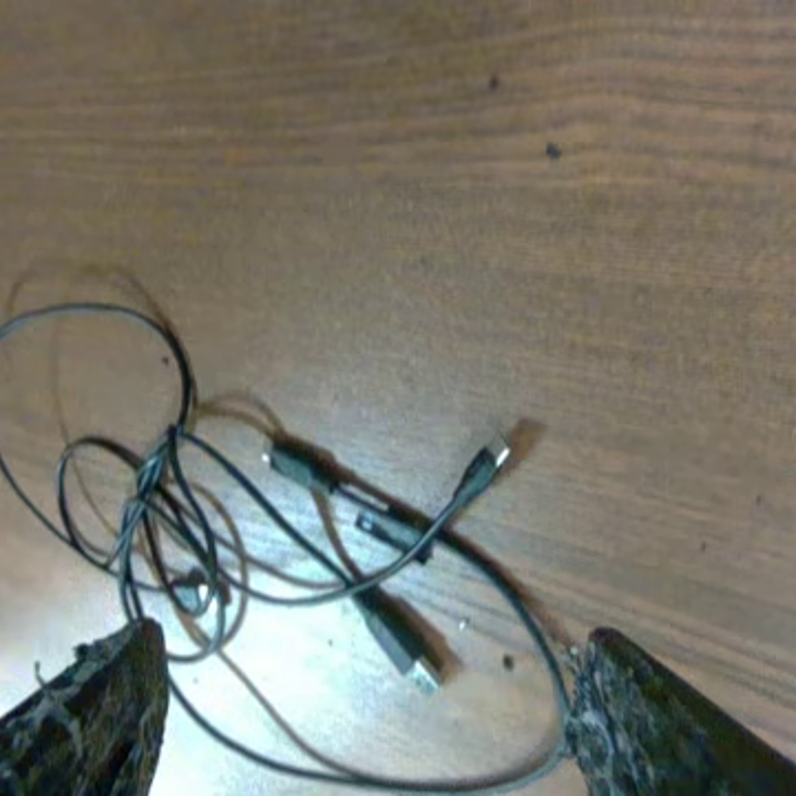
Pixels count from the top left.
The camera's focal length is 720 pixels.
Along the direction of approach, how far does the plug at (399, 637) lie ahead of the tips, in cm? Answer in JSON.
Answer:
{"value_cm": 14.5}
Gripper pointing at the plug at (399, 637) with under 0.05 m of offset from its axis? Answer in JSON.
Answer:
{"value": false}
